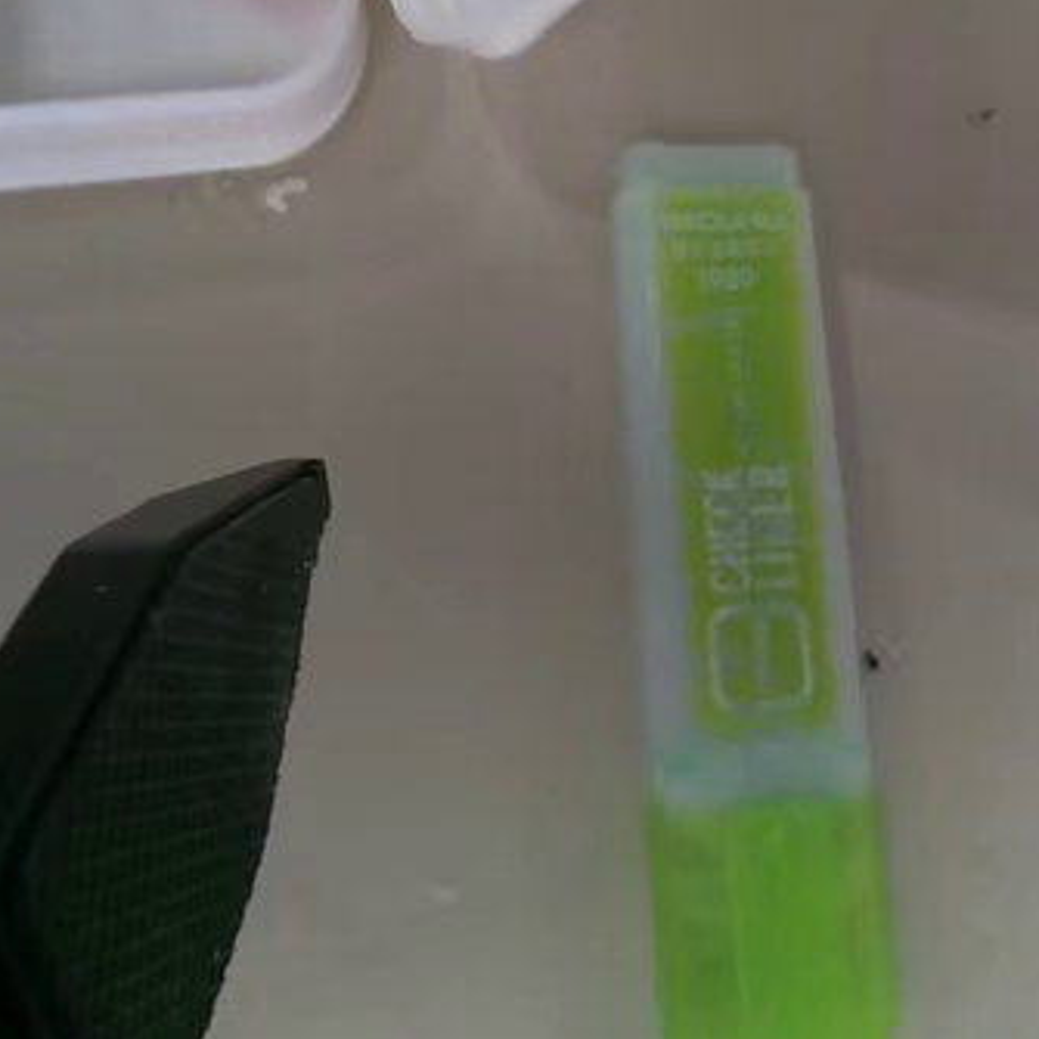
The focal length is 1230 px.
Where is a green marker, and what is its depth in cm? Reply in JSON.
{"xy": [776, 987], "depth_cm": 13.8}
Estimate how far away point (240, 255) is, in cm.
15.2
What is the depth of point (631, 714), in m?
0.149
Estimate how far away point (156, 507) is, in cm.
8.3
